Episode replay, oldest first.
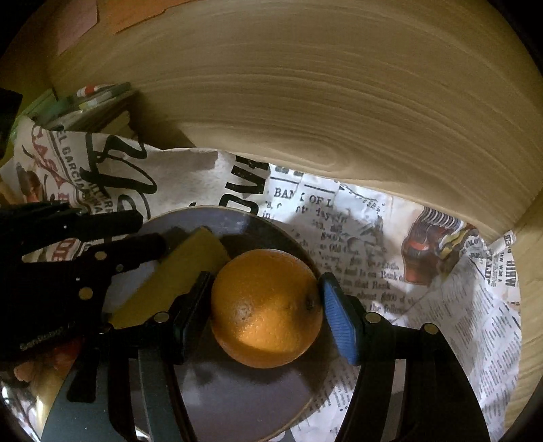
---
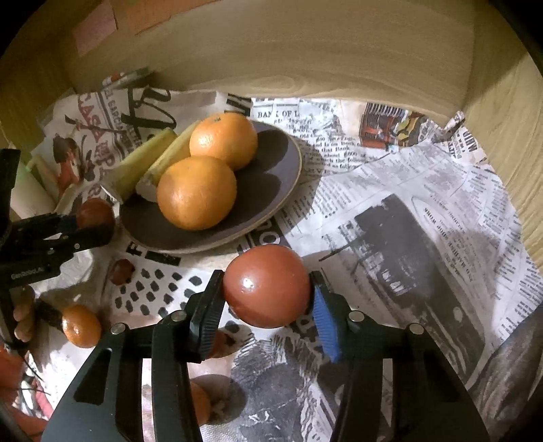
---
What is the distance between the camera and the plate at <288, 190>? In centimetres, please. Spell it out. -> sixteen centimetres
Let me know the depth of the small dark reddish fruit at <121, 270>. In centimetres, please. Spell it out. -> fifteen centimetres
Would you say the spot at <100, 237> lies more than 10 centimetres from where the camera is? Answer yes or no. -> yes
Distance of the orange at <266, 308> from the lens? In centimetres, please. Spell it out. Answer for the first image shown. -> nine centimetres
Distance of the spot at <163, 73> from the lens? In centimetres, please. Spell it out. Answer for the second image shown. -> twenty-six centimetres
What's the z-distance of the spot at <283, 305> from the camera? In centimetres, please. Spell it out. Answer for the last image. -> nine centimetres
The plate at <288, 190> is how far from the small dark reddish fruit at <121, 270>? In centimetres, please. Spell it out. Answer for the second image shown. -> sixteen centimetres
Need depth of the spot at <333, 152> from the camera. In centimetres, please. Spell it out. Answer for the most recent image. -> twenty-three centimetres
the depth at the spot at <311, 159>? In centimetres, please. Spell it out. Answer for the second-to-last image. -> nineteen centimetres
